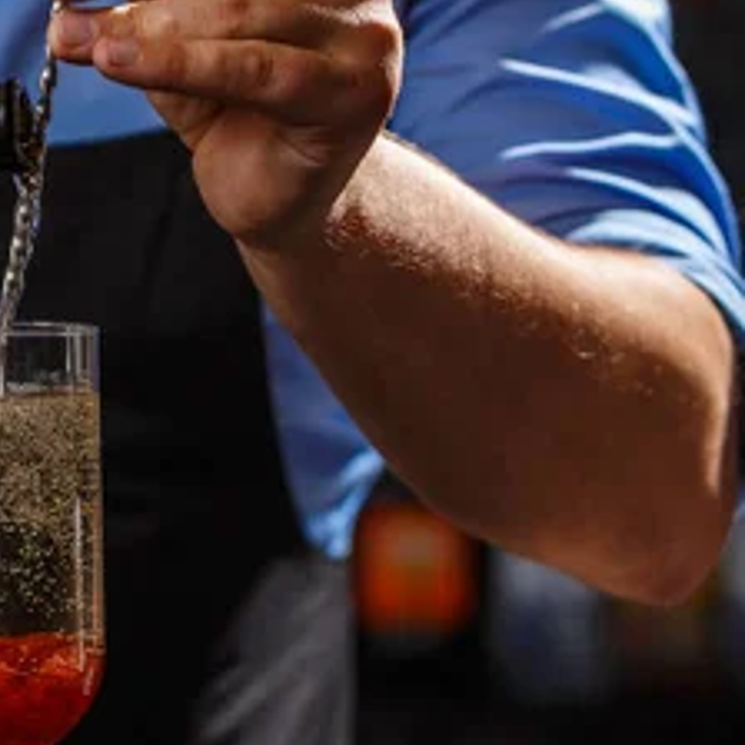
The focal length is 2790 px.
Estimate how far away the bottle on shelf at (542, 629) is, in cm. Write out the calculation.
Endpoints: (537, 565), (537, 705)
True span ~ 16.6 cm
Span in pixels = 705 - 565 = 140 px
Distance from the camera = focal length * true span / span in pixels = 2790 * 16.6 / 140 = 330.8 cm
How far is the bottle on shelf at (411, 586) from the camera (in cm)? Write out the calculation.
Endpoints: (403, 489), (391, 685)
True span ~ 23.4 cm
Span in pixels = sqrt((403 - 391)**2 + (685 - 489)**2) = 196 px
Distance from the camera = focal length * true span / span in pixels = 2790 * 23.4 / 196 = 333.1 cm
